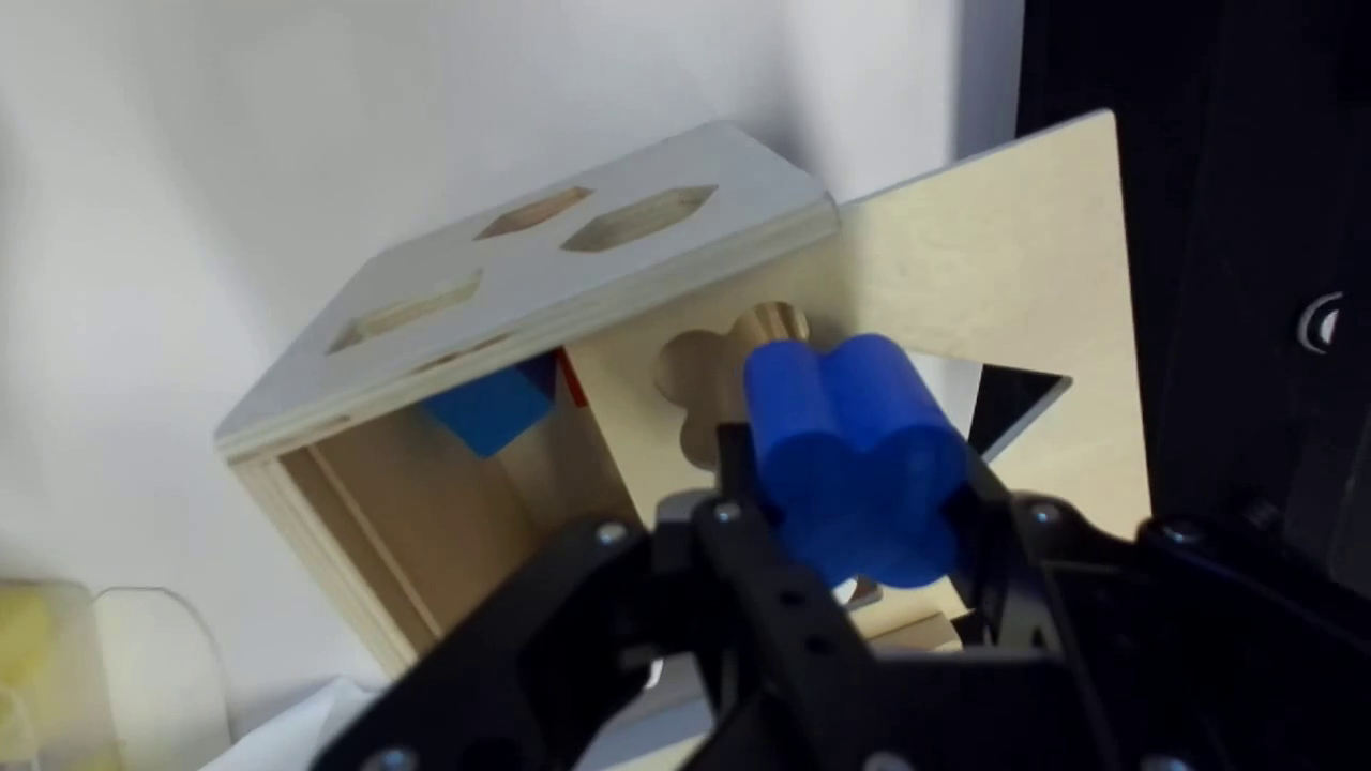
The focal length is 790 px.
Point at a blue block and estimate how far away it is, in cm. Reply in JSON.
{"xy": [859, 446], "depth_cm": 14.2}
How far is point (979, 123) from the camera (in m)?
0.30
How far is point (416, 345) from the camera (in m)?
0.17
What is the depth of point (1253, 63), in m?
1.04
